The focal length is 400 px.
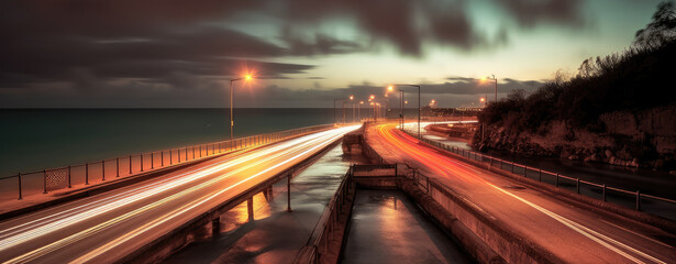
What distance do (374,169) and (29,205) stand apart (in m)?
18.4

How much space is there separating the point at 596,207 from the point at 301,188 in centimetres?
1722

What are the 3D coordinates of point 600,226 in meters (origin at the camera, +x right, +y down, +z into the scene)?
(9.18, 3.28, 14.10)

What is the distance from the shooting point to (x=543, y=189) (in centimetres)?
2095

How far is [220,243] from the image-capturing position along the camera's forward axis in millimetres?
15016

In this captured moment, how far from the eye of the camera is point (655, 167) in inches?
1271

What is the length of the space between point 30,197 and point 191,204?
279 inches

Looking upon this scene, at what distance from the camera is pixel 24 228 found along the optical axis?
14.1m

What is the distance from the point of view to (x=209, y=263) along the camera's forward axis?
13.0 m

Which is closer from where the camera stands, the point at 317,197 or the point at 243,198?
the point at 243,198

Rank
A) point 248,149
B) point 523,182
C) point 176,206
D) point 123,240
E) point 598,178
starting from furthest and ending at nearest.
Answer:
point 248,149
point 598,178
point 523,182
point 176,206
point 123,240

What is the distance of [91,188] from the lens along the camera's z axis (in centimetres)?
2002

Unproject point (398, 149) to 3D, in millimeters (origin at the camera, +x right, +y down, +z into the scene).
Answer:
(7024, 1980, 46875)

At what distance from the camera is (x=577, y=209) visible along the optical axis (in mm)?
16688

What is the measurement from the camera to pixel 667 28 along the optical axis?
40.4 meters

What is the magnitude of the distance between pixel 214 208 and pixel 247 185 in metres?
11.3

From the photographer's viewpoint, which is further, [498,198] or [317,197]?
[317,197]

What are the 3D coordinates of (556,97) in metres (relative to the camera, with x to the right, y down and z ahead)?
(27.30, -4.32, 50.34)

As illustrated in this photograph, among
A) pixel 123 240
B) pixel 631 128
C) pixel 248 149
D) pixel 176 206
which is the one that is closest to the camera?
pixel 123 240

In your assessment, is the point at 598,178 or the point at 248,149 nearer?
the point at 598,178

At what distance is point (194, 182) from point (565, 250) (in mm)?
19737

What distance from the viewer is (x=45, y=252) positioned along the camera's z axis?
1192cm

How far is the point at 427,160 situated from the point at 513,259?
1003 inches
